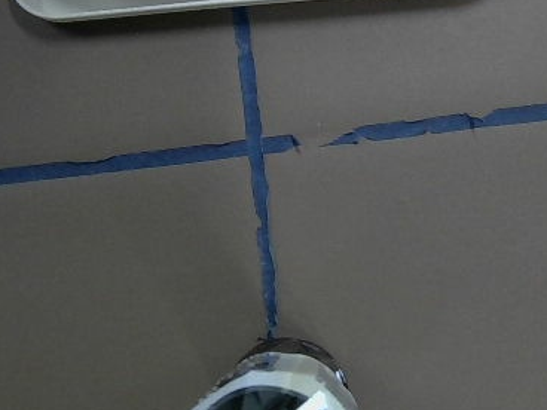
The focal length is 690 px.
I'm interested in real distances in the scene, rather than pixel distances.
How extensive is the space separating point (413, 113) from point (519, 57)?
2.75 inches

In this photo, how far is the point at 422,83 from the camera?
40.3 centimetres

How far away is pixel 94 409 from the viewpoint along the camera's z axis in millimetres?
391

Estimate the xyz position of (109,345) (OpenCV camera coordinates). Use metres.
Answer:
(-0.094, 0.080, 0.395)

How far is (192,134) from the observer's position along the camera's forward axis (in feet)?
1.337

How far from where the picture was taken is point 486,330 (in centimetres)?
38.4

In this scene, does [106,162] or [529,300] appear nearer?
[529,300]

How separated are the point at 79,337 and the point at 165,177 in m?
0.105

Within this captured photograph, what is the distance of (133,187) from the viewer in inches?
15.97

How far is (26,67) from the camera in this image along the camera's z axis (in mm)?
419

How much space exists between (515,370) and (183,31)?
0.273 meters

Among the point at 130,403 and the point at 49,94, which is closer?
the point at 130,403

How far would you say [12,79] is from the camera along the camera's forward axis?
1.374 feet

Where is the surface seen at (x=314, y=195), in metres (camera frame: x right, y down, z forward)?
(0.024, -0.006, 0.398)

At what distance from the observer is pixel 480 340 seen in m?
0.383

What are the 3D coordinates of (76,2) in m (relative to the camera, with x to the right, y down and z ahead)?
(-0.122, -0.126, 0.419)

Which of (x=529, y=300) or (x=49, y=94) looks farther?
(x=49, y=94)

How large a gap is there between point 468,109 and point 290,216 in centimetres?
12.1

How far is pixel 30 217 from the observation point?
407 mm

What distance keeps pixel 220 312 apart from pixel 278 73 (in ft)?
0.475

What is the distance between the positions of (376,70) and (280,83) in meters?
0.058
